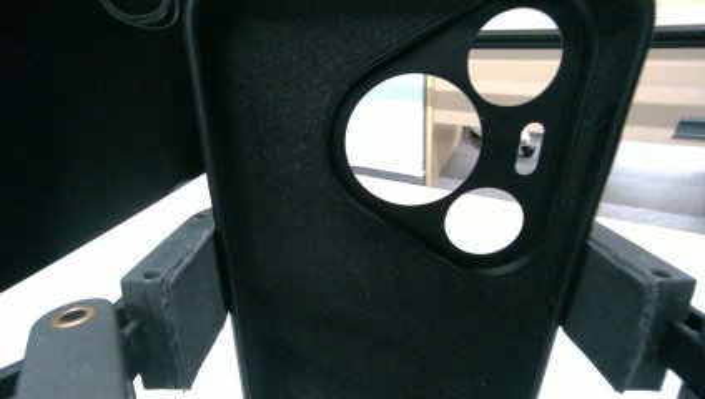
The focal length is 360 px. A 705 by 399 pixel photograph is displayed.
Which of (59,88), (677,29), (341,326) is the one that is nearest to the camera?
(341,326)

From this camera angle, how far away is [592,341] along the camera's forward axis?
74 millimetres

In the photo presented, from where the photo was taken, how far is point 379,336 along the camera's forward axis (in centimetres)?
8.2

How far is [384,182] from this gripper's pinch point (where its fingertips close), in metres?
0.448

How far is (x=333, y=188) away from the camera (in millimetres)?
69

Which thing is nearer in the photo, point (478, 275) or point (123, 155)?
point (478, 275)

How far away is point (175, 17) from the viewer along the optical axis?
1296 mm

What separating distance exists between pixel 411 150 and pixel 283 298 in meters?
1.554

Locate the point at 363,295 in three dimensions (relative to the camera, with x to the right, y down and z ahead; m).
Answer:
(0.003, 0.021, 0.078)

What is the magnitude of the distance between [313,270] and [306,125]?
3.0 cm

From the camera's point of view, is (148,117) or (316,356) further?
(148,117)

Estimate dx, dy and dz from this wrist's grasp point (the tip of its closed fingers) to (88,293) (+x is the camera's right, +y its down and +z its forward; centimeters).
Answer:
(-28.4, 9.2, 26.3)

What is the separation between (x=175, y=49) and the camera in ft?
4.413

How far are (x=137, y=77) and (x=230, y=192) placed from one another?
4.781 feet

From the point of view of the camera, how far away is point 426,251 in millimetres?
74

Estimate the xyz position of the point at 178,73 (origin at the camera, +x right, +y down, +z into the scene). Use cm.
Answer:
(-66.3, -48.1, 138.0)

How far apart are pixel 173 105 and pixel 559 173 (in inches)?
61.14

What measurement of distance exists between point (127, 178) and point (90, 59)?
1.334ft

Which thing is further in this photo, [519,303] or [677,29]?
[677,29]

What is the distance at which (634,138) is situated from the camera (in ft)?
3.902

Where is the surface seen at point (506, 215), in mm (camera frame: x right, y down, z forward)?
(192, 20, 447)

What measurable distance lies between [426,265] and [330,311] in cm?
2.4

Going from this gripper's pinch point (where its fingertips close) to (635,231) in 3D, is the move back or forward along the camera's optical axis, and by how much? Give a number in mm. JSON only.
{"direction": "forward", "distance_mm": 281}

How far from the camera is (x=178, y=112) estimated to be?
4.644ft

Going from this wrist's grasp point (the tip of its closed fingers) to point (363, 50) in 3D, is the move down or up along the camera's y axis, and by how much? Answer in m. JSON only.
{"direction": "up", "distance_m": 0.031}

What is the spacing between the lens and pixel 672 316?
0.064m

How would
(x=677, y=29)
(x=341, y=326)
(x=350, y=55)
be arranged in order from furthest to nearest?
(x=677, y=29)
(x=341, y=326)
(x=350, y=55)
